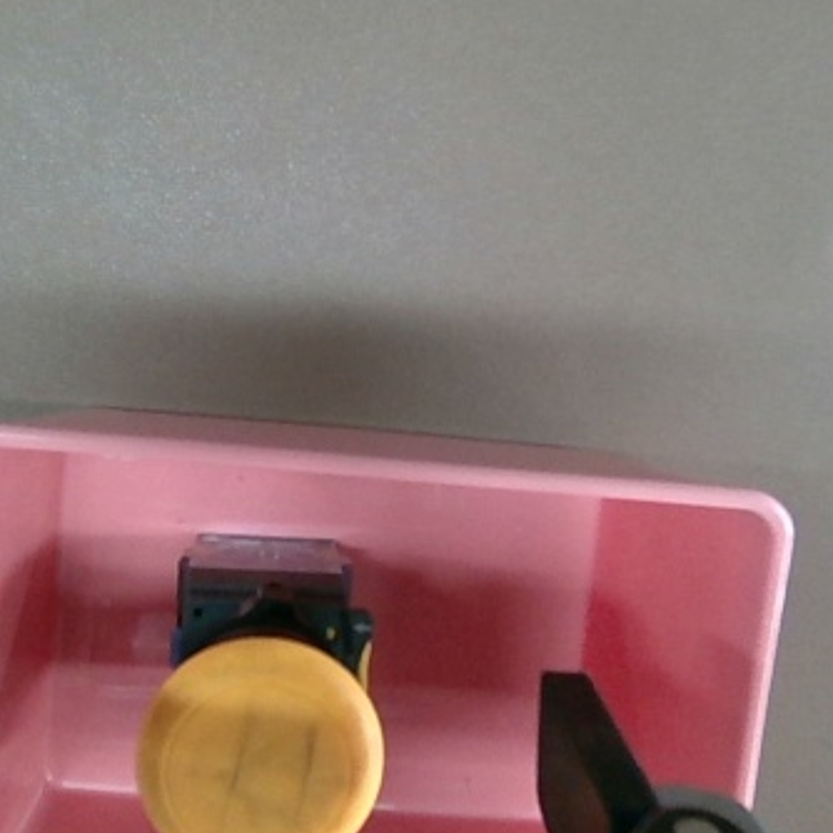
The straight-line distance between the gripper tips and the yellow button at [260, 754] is 0.018 m.
